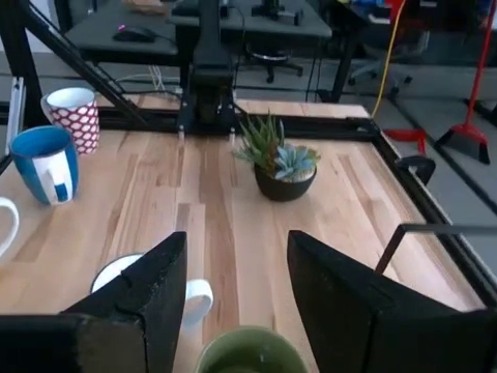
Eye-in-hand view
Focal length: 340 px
Q: Would turning the camera right swing it away from or toward the patterned mug near (69, 107)?
A: away from
Q: If y counts upward from the bottom of the image, does min(y of the olive green mug near (251, 350), y of the blue-and-white mug near (41, 148)) equal the y of the olive green mug near (251, 350)?
A: yes
Q: In the horizontal range covered by the small potted plant near (283, 162) and the blue-and-white mug near (41, 148), is the small potted plant near (283, 162) at the left or right end?
A: right
Q: Which appears later when sweeping across the photo from right to left, the olive green mug near (251, 350) or the patterned mug near (69, 107)?
A: the patterned mug
Q: To blur out the blue-and-white mug near (41, 148) for privacy, which half of the image should I blur, left or right?
A: left
